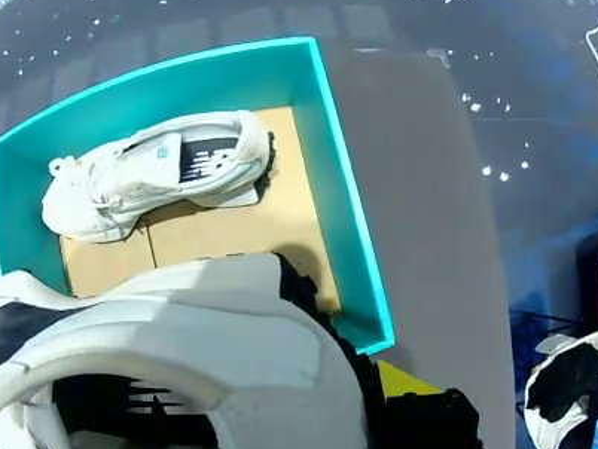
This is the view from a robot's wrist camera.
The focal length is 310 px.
What is the depth value of the spot at (487, 97)? No need to be exact. 141 centimeters
Roughly how far is the spot at (560, 159) from the spot at (122, 58) in the actual scene? No need to be exact. 223 centimeters
How far off is the spot at (560, 159) from whoever took this picture? No need to be exact. 148 centimeters
The spot at (295, 249) nearer to the lens than the spot at (558, 156)? (Y/N) Y
